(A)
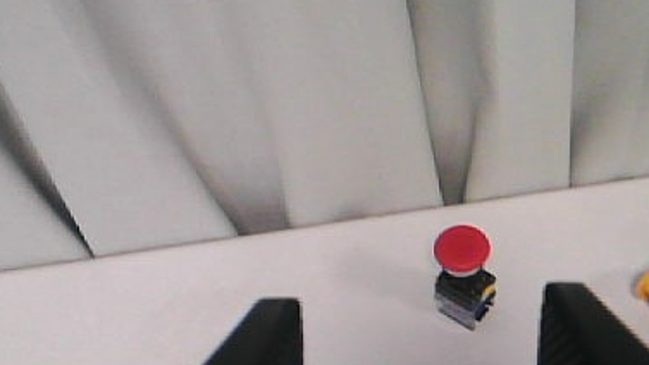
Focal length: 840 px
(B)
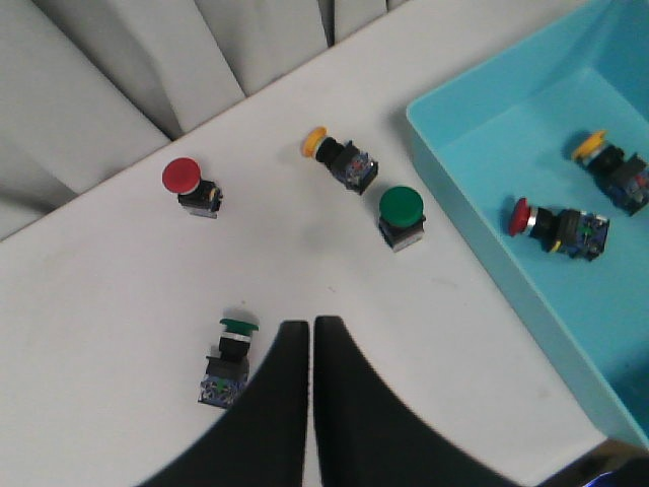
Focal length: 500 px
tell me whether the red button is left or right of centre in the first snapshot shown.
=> right
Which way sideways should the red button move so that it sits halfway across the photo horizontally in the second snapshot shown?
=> right
